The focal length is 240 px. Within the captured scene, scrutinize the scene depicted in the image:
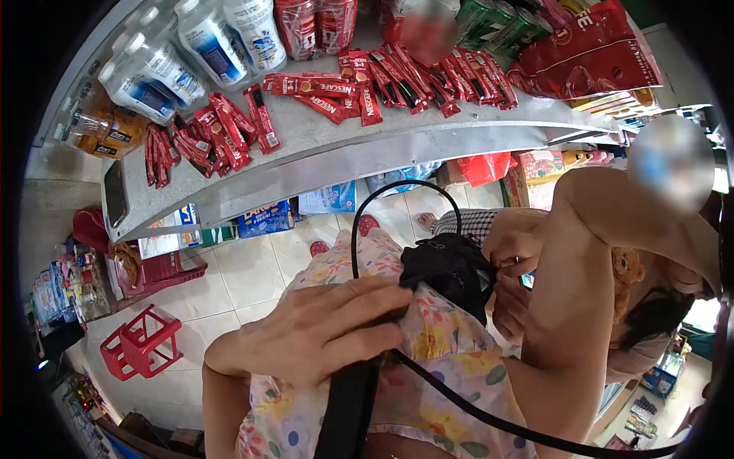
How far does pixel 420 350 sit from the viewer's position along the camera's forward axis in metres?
0.168

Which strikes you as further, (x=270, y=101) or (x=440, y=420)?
(x=270, y=101)

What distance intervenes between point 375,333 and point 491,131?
97.6 cm

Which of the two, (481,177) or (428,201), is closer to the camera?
(481,177)

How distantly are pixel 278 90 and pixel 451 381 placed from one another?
424 mm

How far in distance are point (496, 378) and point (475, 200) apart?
145.2 cm

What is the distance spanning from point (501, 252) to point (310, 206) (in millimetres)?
888

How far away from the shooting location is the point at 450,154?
799 millimetres

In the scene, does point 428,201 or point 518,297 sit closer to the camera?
point 518,297

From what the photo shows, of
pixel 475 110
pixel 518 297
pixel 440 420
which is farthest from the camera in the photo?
pixel 475 110

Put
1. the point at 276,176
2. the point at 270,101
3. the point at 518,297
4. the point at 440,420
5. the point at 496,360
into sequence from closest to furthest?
1. the point at 440,420
2. the point at 496,360
3. the point at 518,297
4. the point at 270,101
5. the point at 276,176

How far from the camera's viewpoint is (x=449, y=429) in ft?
0.390

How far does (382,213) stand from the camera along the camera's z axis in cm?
128.6

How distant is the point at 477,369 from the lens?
0.491 feet

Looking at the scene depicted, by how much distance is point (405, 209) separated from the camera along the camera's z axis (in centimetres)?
134.4

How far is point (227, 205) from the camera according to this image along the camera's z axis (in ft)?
2.225

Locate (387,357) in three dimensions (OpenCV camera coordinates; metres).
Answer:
(0.007, 0.089, 0.171)

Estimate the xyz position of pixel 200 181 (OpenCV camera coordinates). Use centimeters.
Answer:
(-29.7, -10.7, 29.8)

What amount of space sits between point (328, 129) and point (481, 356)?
35.4 cm

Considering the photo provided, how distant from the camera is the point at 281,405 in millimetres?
153

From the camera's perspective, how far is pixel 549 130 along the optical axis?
840 millimetres

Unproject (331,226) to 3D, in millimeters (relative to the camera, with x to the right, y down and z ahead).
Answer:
(-262, -105, 1288)

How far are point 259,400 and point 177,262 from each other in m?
1.174
